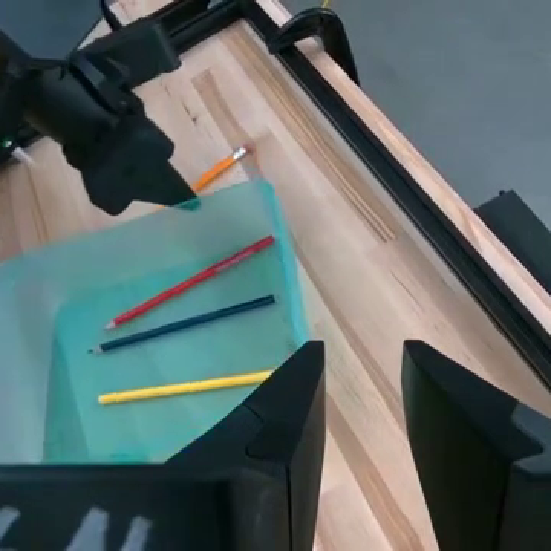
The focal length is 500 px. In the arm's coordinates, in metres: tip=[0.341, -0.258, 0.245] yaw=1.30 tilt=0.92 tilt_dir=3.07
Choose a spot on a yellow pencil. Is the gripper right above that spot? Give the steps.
Yellow pencil: at (185, 389)
Going straight down, the gripper lands at: (435, 498)
Gap right in the picture ~ -0.189 m
Gap up in the picture ~ 0.085 m
Picture right, in the arm's axes = (cos(yaw), sin(yaw)) = (cos(1.30), sin(1.30)) = (0.267, 0.964)
Picture up, in the arm's axes = (-sin(yaw), cos(yaw)) = (-0.964, 0.267)
Move = gap right * picture right + gap up * picture up = -0.189 * (0.267, 0.964) + 0.085 * (-0.964, 0.267) = (-0.132, -0.160) m
Goal = tip + move = (0.341, -0.258) + (-0.132, -0.160) = (0.209, -0.418) m
Length of the move = sqrt((-0.132)**2 + (-0.160)**2) = 0.207 m
Lined up (within 0.02 m)? 0.207 >= 0.02, so no
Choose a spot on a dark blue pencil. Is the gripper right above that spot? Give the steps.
Dark blue pencil: at (187, 323)
Going straight down, the gripper lands at: (435, 498)
Gap right in the picture ~ -0.194 m
Gap up in the picture ~ 0.143 m
Picture right, in the arm's axes = (cos(yaw), sin(yaw)) = (cos(1.30), sin(1.30)) = (0.267, 0.964)
Picture up, in the arm's axes = (-sin(yaw), cos(yaw)) = (-0.964, 0.267)
Move = gap right * picture right + gap up * picture up = -0.194 * (0.267, 0.964) + 0.143 * (-0.964, 0.267) = (-0.190, -0.149) m
Goal = tip + move = (0.341, -0.258) + (-0.190, -0.149) = (0.151, -0.407) m
Length of the move = sqrt((-0.190)**2 + (-0.149)**2) = 0.241 m
Lined up (within 0.02 m)? 0.241 >= 0.02, so no
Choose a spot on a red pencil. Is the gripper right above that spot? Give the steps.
Red pencil: at (190, 282)
Going straight down, the gripper lands at: (435, 498)
Gap right in the picture ~ -0.196 m
Gap up in the picture ~ 0.182 m
Picture right, in the arm's axes = (cos(yaw), sin(yaw)) = (cos(1.30), sin(1.30)) = (0.267, 0.964)
Picture up, in the arm's axes = (-sin(yaw), cos(yaw)) = (-0.964, 0.267)
Move = gap right * picture right + gap up * picture up = -0.196 * (0.267, 0.964) + 0.182 * (-0.964, 0.267) = (-0.228, -0.140) m
Goal = tip + move = (0.341, -0.258) + (-0.228, -0.140) = (0.113, -0.398) m
Length of the move = sqrt((-0.228)**2 + (-0.140)**2) = 0.268 m
Lined up (within 0.02 m)? 0.268 >= 0.02, so no
